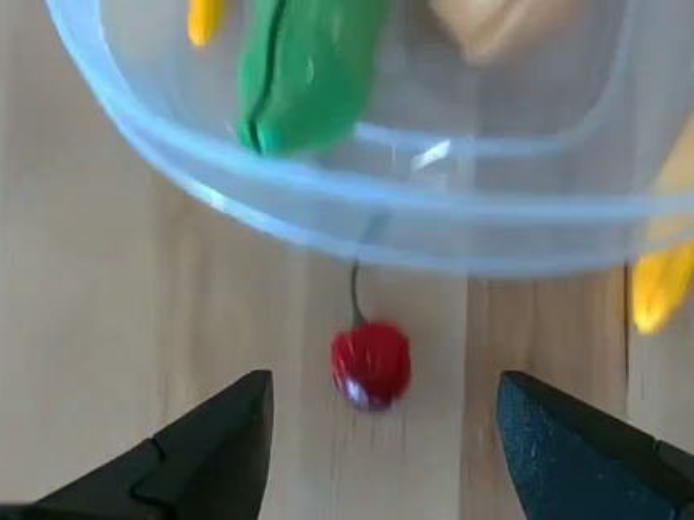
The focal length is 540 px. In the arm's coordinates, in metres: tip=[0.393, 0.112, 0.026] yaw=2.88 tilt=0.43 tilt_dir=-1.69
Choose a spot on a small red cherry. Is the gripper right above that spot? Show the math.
Small red cherry: pixel (369, 362)
Where the gripper would land: (396, 389)
Offset right in the picture ≈ -0.006 m
Offset up in the picture ≈ 0.007 m
Picture right, in the arm's axes = (cos(yaw), sin(yaw)) = (cos(2.88), sin(2.88)) = (-0.966, 0.259)
Picture up, in the arm's axes = (-sin(yaw), cos(yaw)) = (-0.259, -0.966)
Move = offset right × picture right + offset up × picture up = -0.006 × (-0.966, 0.259) + 0.007 × (-0.259, -0.966) = (0.004, -0.008) m
Goal = tip + move = (0.393, 0.112) + (0.004, -0.008) = (0.397, 0.104) m
Length of the move = √(0.004² + (-0.008)²) = 0.009 m
Lined up (within 0.02 m)? 0.009 < 0.02, so yes
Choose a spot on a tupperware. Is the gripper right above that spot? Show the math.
Tupperware: pixel (511, 199)
Where the gripper would land: (396, 389)
Offset right in the picture ≈ 0.032 m
Offset up in the picture ≈ 0.050 m
Picture right, in the arm's axes = (cos(yaw), sin(yaw)) = (cos(2.88), sin(2.88)) = (-0.966, 0.259)
Picture up, in the arm's axes = (-sin(yaw), cos(yaw)) = (-0.259, -0.966)
Move = offset right × picture right + offset up × picture up = 0.032 × (-0.966, 0.259) + 0.050 × (-0.259, -0.966) = (-0.044, -0.040) m
Goal = tip + move = (0.393, 0.112) + (-0.044, -0.040) = (0.349, 0.072) m
Length of the move = √((-0.044)² + (-0.040)²) = 0.059 m
Lined up (within 0.02 m)? 0.059 ≥ 0.02, so no
